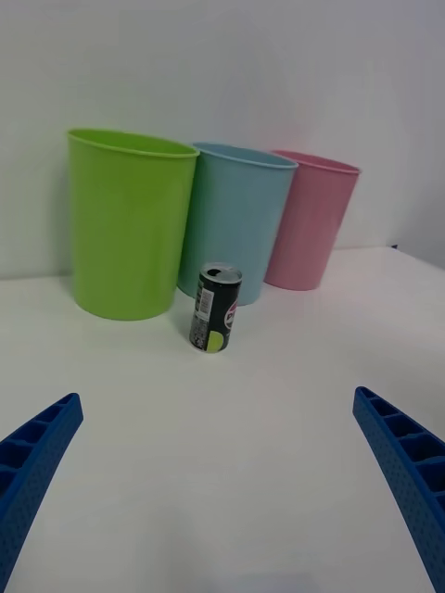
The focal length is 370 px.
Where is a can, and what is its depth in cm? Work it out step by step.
Location: (215, 307)
Edge pixels: (205, 351), (223, 265)
Size in pixels = √((223 − 205)² + (351 − 265)²) = 88 px
Real size ≈ 11.1 cm
Distance from the camera = focal length × real size ÷ size in pixels = 370 × 11.1 ÷ 88 = 46.7 cm
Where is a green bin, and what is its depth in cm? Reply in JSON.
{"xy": [128, 223], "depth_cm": 42.9}
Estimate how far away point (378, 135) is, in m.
0.804
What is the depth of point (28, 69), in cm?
43.5
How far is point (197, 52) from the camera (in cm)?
52.6
